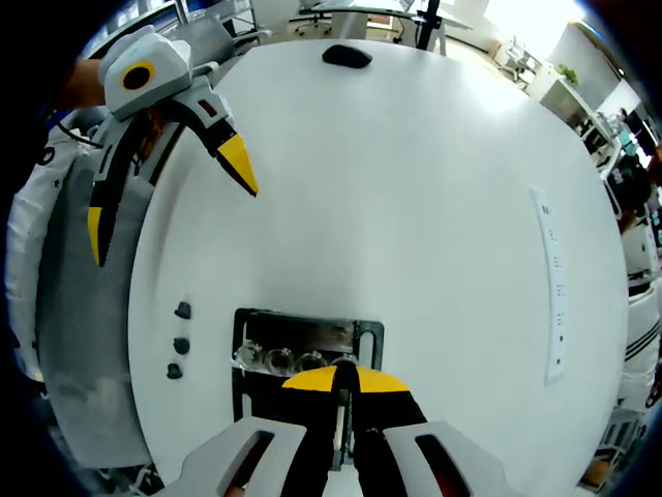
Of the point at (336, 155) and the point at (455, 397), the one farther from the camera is the point at (336, 155).
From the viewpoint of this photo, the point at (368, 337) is 190 mm away.
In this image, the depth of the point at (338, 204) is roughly 218 mm.
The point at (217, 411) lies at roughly 167 mm from the camera.
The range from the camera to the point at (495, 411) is 171 mm.
